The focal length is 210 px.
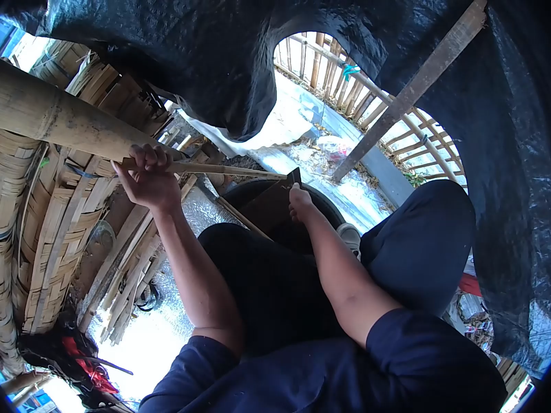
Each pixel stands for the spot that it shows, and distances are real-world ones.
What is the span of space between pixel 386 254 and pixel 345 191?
79.3cm

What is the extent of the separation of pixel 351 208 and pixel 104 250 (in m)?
1.116

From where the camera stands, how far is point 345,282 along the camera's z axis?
346 mm

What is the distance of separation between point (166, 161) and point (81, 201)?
1.008 ft

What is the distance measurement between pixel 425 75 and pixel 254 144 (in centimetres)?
78.2

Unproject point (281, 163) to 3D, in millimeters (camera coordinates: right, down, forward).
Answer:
(31, -210, 1031)

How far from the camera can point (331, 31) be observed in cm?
60.5

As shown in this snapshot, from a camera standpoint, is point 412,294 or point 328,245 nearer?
point 412,294

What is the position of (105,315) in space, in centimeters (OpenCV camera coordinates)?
(-62.1, 41.3, 51.3)

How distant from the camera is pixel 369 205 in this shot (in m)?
1.093

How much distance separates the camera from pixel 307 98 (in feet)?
3.545

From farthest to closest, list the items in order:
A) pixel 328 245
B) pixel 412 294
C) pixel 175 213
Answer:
pixel 328 245, pixel 175 213, pixel 412 294

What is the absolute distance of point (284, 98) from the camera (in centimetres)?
114.3

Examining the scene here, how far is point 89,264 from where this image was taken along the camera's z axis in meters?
0.524

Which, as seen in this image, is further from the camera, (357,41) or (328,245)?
(357,41)

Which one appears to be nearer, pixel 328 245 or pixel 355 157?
pixel 328 245

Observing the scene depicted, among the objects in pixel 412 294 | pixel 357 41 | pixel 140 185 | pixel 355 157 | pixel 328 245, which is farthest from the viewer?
pixel 355 157

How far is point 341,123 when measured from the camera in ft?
3.543

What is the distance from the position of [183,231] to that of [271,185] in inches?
15.32

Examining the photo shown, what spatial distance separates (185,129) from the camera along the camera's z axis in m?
1.186

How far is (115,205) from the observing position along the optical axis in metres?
0.573

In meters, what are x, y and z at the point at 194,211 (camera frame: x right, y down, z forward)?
(-0.218, 0.013, 0.542)

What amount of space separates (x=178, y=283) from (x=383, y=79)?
2.600ft
